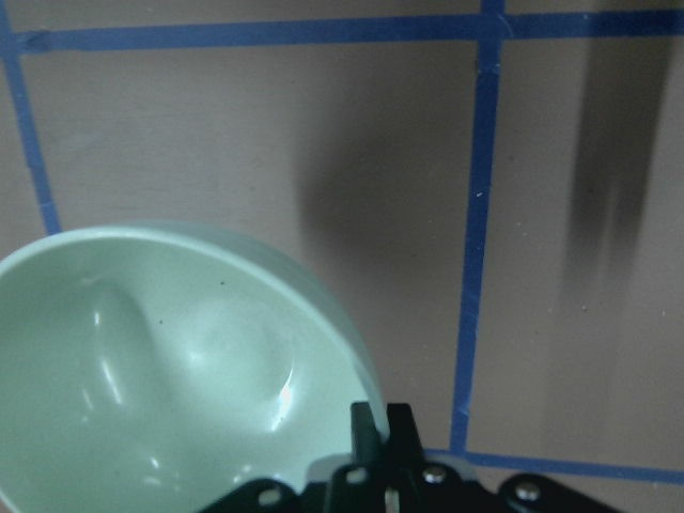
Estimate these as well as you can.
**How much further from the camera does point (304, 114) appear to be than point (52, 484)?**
7.0 centimetres

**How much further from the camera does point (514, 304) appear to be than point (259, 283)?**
7.8 centimetres

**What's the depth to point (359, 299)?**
27.2 centimetres

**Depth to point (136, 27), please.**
23.7 centimetres

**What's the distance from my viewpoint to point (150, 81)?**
24.6 centimetres

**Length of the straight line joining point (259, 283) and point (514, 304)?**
14.4 centimetres

